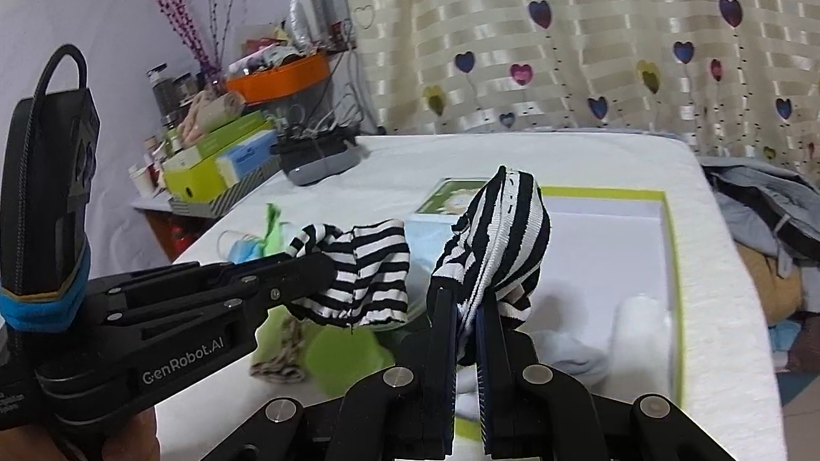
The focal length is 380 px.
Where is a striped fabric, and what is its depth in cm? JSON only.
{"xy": [369, 294], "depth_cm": 18.1}
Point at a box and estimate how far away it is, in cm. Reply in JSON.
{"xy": [249, 153], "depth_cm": 69.9}
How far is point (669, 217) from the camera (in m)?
0.325
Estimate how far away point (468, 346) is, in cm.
11.1
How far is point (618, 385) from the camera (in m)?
0.207
